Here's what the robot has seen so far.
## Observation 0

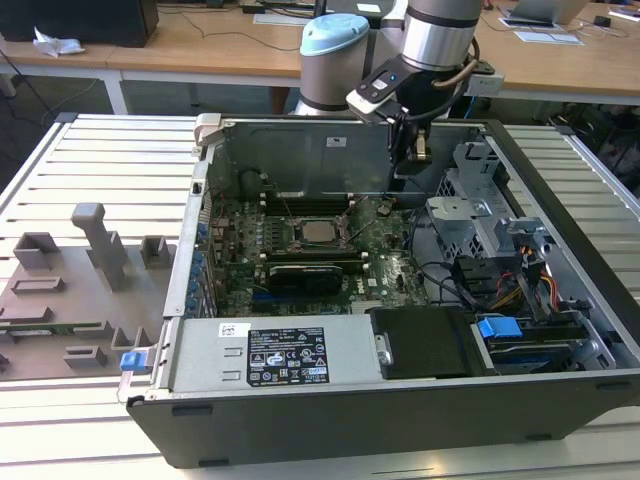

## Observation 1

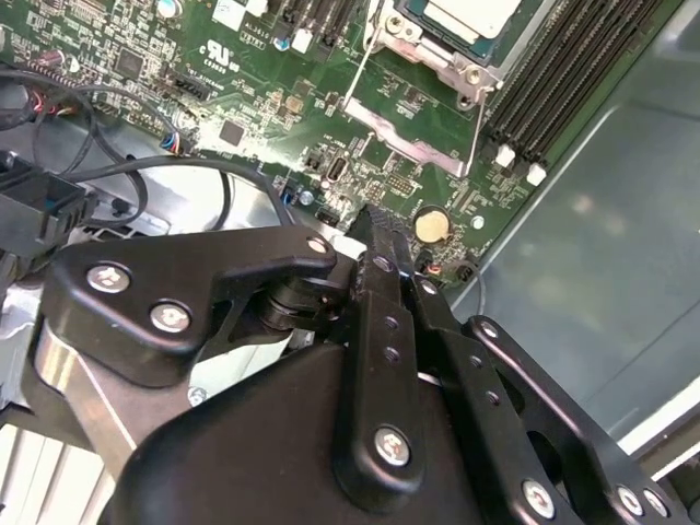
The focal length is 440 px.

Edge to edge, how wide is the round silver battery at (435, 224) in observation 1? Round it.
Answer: ~0.02 m
